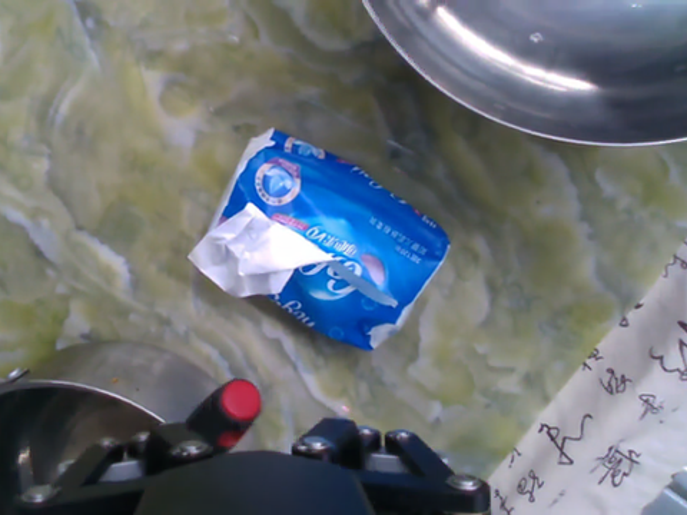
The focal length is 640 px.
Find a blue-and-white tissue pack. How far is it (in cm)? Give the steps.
Position in the image: (318, 242)
Opposite edges: (225, 193), (417, 296)
Span in pixels = sqrt((417 - 225)**2 + (296 - 193)**2) = 218 px
Physical span ~ 14.2 cm
Distance from the camera = focal length * physical span / span in pixels = 640 * 14.2 / 218 = 41.7 cm
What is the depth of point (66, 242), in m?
0.489
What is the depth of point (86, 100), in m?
0.463
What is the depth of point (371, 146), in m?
0.452
